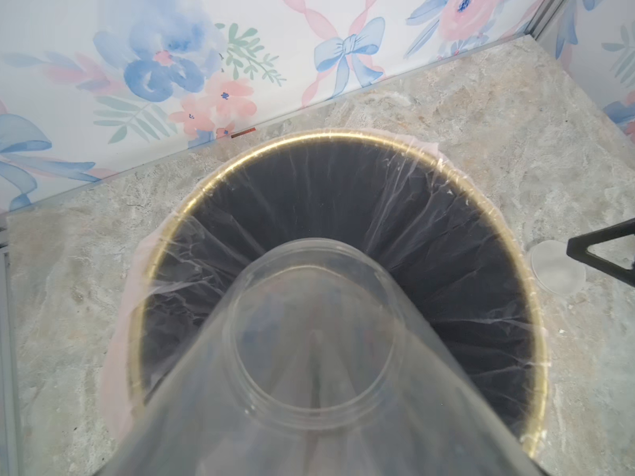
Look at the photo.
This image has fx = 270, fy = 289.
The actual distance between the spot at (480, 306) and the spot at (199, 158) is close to 19.2 in.
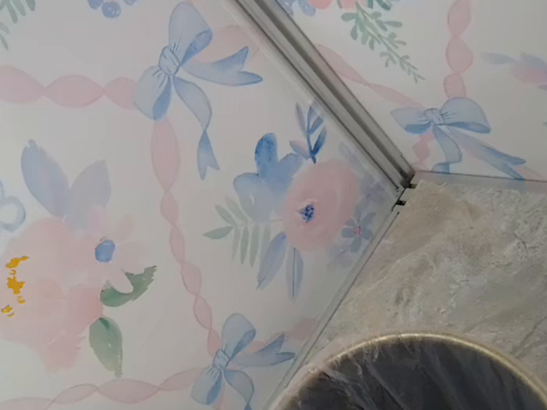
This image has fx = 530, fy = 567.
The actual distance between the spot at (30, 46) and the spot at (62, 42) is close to 1.5 in.
